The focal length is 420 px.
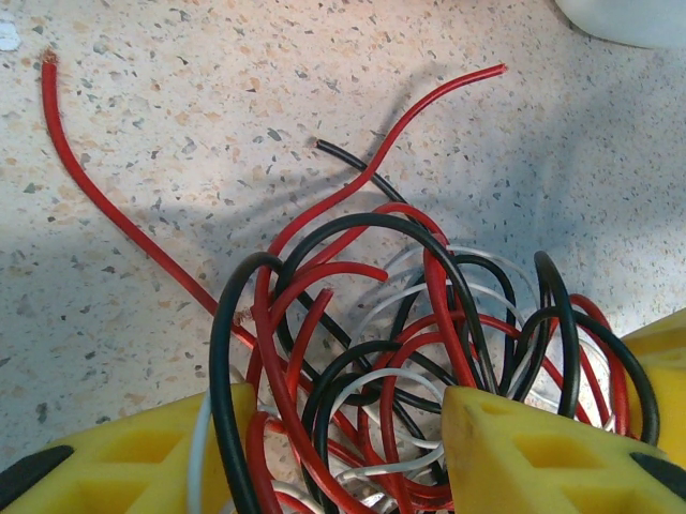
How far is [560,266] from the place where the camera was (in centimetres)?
18.5

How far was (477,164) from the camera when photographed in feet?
0.57

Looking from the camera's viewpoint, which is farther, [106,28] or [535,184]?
[535,184]

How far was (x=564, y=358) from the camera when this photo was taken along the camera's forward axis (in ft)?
0.35

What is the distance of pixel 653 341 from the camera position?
11.4cm

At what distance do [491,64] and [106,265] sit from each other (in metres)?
0.18

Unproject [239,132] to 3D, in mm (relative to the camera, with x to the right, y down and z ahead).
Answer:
(-32, -38, 129)

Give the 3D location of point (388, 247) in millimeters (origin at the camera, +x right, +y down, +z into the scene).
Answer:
(16, -3, 146)

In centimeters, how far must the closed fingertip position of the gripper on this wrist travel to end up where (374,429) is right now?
4.3

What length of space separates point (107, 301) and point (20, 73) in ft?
0.20

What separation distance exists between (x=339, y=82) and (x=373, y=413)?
0.11 meters

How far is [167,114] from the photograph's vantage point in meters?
0.12

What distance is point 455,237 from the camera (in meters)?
0.16

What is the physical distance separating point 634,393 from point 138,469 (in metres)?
0.11

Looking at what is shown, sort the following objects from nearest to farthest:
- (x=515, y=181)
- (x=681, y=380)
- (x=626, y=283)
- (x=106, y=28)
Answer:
(x=681, y=380), (x=106, y=28), (x=515, y=181), (x=626, y=283)

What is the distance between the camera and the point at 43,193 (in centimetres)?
10.3

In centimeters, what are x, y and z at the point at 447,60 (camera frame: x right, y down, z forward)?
(4.5, -8.4, 17.7)

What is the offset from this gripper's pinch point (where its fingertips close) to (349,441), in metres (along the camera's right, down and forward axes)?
(0.001, 0.022, 0.032)

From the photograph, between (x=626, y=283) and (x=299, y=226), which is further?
(x=626, y=283)

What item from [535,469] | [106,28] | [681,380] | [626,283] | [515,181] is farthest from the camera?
[626,283]

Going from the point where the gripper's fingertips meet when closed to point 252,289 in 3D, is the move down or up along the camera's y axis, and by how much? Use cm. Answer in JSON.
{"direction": "up", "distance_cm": 2.5}

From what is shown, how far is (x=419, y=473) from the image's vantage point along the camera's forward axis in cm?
13.3

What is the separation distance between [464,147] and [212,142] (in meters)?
0.10

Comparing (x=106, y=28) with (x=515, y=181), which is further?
(x=515, y=181)

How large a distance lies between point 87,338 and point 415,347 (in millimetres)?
87

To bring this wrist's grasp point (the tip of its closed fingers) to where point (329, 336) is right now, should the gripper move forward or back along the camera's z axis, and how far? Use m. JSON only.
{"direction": "forward", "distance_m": 0.037}

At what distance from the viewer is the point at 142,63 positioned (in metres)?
0.12
